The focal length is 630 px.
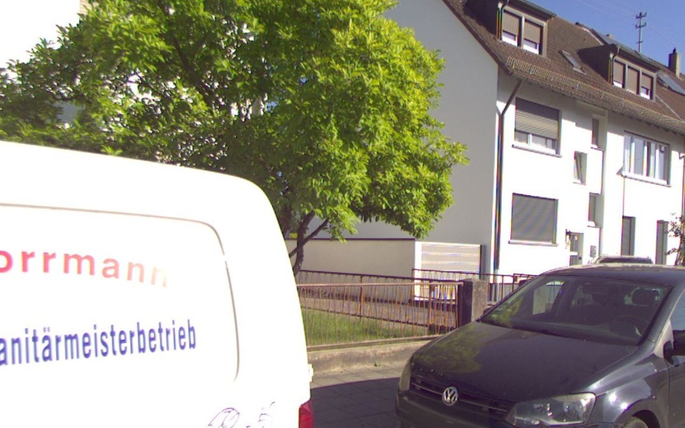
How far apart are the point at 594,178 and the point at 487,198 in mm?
5404

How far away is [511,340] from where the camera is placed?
415 centimetres

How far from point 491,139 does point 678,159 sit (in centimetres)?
1123

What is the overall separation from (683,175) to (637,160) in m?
2.09

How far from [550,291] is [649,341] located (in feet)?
3.32

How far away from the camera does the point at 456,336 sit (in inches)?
176

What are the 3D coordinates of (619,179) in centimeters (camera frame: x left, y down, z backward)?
(-971, -115, -2180)

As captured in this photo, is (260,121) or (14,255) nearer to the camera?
(14,255)

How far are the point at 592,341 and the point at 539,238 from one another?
52.2 ft

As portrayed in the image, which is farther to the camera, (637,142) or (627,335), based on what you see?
(637,142)

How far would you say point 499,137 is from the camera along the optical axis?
17.8 metres

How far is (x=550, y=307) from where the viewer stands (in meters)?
4.62

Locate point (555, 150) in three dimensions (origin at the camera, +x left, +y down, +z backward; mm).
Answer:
(-6623, -1871, -19388)

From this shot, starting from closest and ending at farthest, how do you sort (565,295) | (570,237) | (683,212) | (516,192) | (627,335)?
(627,335) → (565,295) → (516,192) → (570,237) → (683,212)

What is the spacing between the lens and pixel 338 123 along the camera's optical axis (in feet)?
21.0

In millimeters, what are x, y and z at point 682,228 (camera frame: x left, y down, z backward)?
(-11200, 467, -20309)

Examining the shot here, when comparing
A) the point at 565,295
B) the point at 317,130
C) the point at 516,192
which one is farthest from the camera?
the point at 516,192

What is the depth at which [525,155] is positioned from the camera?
18517 mm

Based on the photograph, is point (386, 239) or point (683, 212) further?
point (683, 212)

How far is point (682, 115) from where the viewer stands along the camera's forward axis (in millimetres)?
24937

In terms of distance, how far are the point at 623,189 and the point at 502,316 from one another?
19.3 metres

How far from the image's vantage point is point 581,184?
20.6 metres

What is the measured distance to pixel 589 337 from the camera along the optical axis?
13.1 feet
